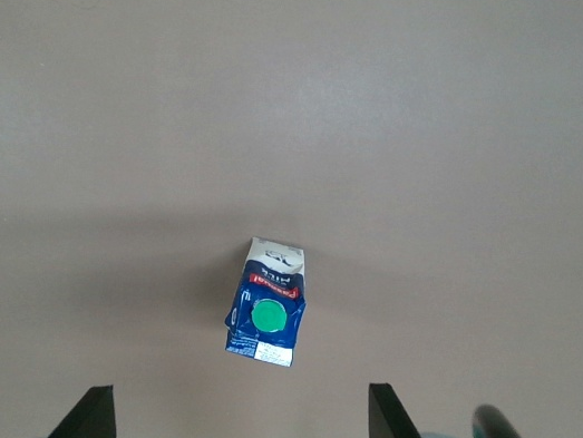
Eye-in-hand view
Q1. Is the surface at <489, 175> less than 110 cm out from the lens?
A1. yes

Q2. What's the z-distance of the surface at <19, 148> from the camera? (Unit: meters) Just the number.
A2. 0.584

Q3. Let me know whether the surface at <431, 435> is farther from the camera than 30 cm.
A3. yes

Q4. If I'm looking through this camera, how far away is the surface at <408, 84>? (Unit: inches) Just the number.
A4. 23.5

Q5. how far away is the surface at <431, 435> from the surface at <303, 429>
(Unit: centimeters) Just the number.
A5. 20.0

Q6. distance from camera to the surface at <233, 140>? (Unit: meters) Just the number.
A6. 0.596

